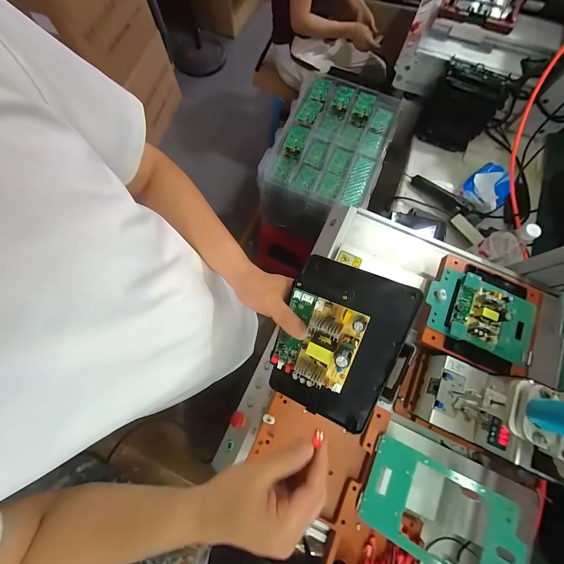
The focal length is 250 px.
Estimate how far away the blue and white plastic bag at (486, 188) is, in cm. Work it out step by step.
Edges: (506, 170), (470, 205)
Physical size ≈ 14.7 cm
Size in pixels = √((506 - 470)² + (205 - 170)²) = 50 px
Depth = focal length × physical size / size in pixels = 250 × 14.7 / 50 = 73.5 cm
